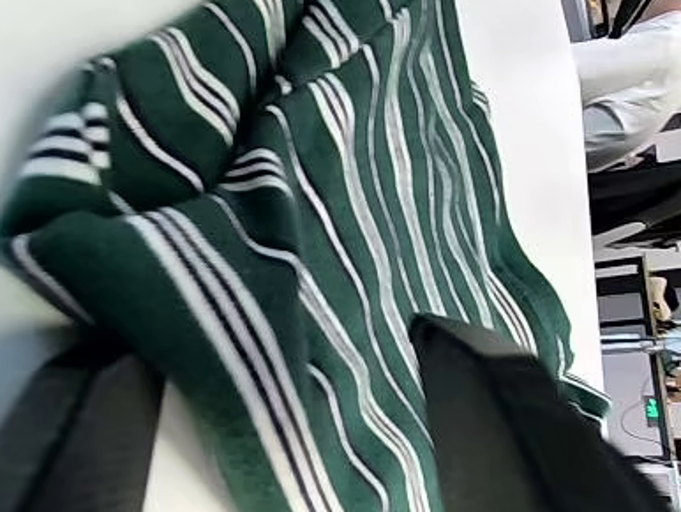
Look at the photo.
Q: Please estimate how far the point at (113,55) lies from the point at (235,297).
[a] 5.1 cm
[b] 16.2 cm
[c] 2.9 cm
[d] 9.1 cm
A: a
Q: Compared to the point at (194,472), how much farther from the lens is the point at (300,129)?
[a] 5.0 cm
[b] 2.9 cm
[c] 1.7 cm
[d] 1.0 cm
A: b
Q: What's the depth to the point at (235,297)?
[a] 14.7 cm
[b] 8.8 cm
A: b
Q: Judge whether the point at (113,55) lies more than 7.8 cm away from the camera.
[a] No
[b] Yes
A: b
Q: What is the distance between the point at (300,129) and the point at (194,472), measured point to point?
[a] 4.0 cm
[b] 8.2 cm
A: b
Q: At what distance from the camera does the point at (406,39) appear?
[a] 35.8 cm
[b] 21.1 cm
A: b
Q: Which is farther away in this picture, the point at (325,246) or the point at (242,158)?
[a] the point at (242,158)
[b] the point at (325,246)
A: b
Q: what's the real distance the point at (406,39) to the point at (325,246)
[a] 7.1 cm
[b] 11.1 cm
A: b
